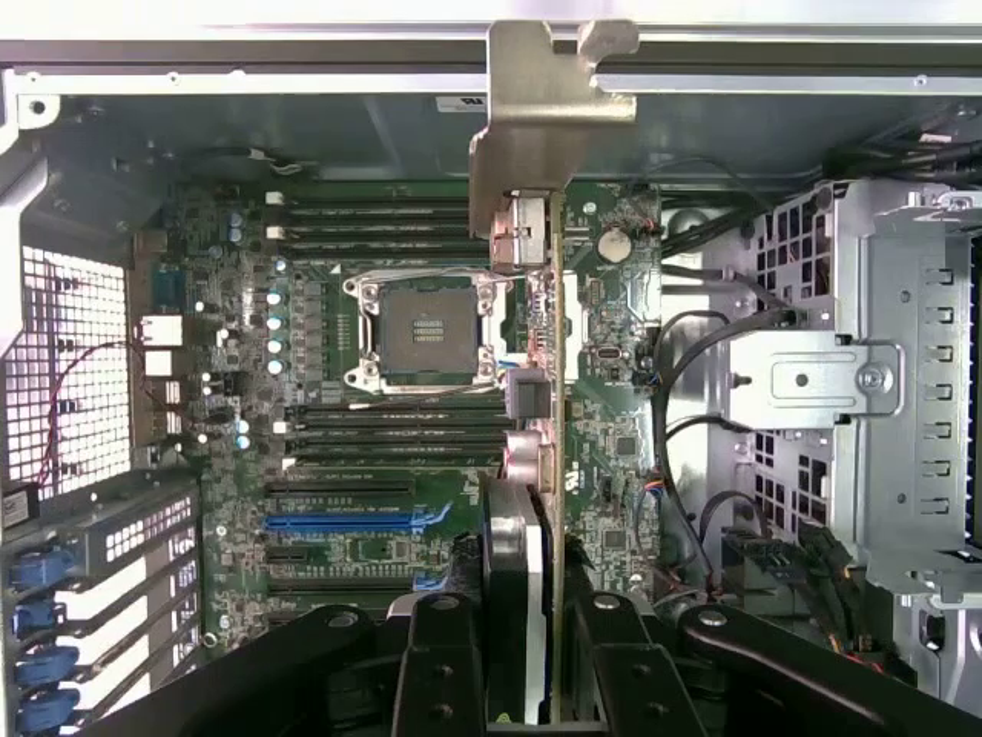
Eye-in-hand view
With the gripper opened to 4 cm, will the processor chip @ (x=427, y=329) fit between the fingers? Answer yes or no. No.
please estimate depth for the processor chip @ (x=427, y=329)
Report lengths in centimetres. That's 36.3 cm.
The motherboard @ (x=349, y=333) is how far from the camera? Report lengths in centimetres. The camera is 36.3 cm from the motherboard @ (x=349, y=333).
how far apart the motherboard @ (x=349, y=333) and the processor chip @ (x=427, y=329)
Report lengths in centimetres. Approximately 4.7 cm.
